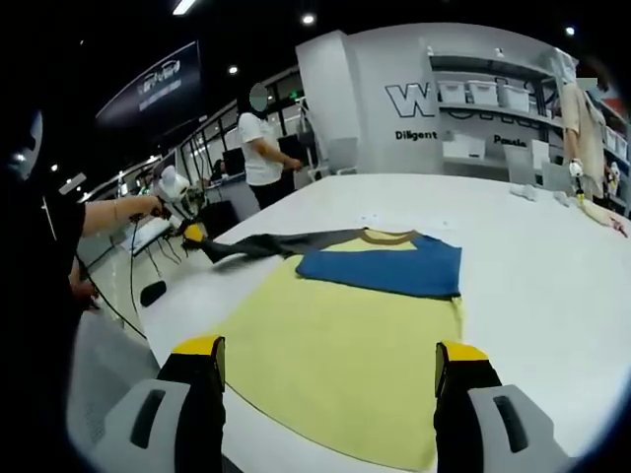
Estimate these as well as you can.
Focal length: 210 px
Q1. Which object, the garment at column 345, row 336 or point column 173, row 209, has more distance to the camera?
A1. point column 173, row 209

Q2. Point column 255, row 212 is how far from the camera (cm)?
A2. 229.2

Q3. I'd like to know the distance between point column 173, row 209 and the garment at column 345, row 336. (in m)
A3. 0.452

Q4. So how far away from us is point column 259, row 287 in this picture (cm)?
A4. 38.2

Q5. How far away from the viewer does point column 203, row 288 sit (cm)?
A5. 41.6

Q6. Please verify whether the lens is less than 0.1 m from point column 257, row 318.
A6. No

